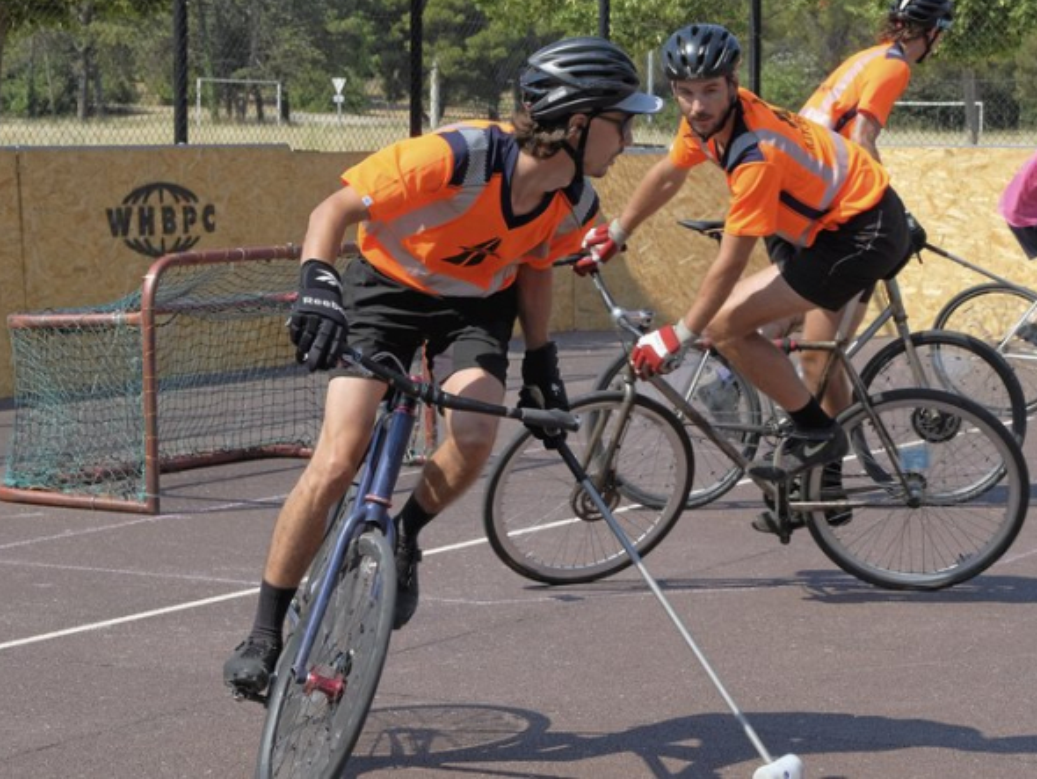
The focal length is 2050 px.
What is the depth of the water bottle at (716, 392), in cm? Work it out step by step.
Endpoints: (718, 366), (718, 411)
Actual size ~ 17.8 cm
Size in pixels = 411 - 366 = 45 px
Depth = focal length * actual size / size in pixels = 2050 * 17.8 / 45 = 810.9 cm
